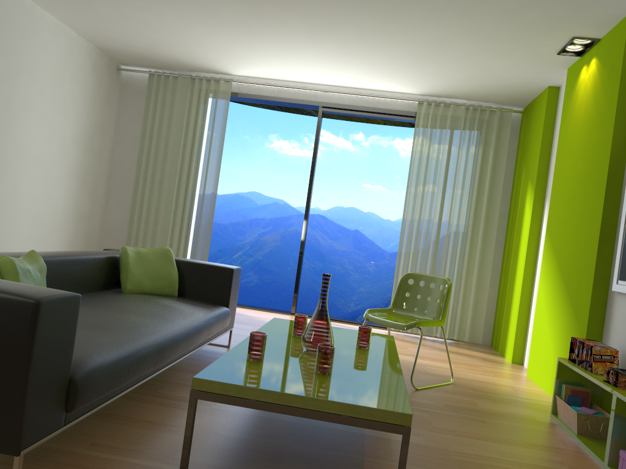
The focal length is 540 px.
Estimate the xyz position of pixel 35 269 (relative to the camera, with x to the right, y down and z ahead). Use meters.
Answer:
(-1.34, 0.17, 2.62)

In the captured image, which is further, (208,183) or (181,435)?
(208,183)

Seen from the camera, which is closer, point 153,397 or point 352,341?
point 153,397

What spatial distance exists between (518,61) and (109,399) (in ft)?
13.5

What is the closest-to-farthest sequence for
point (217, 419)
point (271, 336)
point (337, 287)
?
point (217, 419) → point (271, 336) → point (337, 287)

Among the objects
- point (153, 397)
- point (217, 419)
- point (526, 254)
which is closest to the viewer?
point (217, 419)

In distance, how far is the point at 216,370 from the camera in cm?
213

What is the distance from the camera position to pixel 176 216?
246 inches

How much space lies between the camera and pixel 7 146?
468cm

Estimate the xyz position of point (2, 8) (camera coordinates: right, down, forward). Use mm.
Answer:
(-2523, -1838, 4400)

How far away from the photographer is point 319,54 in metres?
5.10

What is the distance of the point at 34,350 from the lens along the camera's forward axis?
163 centimetres

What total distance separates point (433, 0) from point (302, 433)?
2917mm

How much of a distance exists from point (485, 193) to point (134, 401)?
14.5 ft

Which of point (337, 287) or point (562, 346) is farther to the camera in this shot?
point (337, 287)

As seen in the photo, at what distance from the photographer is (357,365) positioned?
256 centimetres

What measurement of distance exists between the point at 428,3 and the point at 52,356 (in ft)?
10.8

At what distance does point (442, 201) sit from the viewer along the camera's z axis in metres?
5.93

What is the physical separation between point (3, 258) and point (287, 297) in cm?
1014

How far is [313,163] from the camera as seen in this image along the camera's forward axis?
6.26 m

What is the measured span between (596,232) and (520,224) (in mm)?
1899

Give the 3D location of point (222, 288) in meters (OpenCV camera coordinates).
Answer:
(-0.65, 0.39, 3.93)

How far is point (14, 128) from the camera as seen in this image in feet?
15.5
